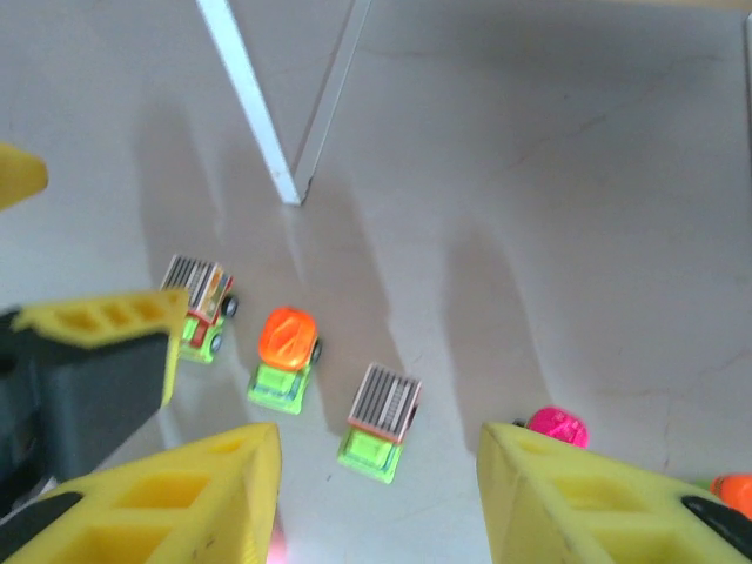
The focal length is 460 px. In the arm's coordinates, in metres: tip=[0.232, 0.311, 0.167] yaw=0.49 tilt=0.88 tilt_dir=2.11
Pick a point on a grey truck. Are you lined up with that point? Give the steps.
Grey truck: pixel (382, 405)
Going straight down, the gripper lands at: (395, 466)
Offset right in the image ~ -0.006 m
Offset up in the image ~ 0.026 m
Image right, in the arm's axes = (cos(yaw), sin(yaw)) = (cos(0.49), sin(0.49)) = (0.882, 0.471)
Image up, in the arm's axes = (-sin(yaw), cos(yaw)) = (-0.471, 0.882)
Move = offset right * image right + offset up * image up = -0.006 * (0.882, 0.471) + 0.026 * (-0.471, 0.882) = (-0.018, 0.020) m
Goal = tip + move = (0.232, 0.311) + (-0.018, 0.020) = (0.214, 0.331) m
Length of the move = sqrt((-0.018)**2 + 0.020**2) = 0.027 m
Lined up (within 0.02 m)? 0.027 >= 0.02, so no
